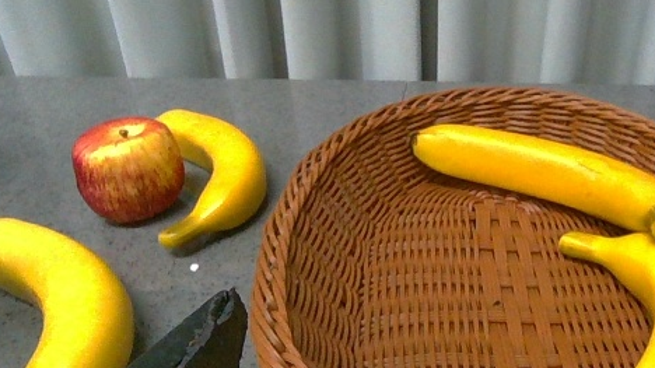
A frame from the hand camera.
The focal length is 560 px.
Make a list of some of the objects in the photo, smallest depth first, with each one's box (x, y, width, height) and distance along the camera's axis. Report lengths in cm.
1. red apple: [71, 116, 114, 108], 36.7 cm
2. yellow banana: [158, 109, 108, 139], 37.9 cm

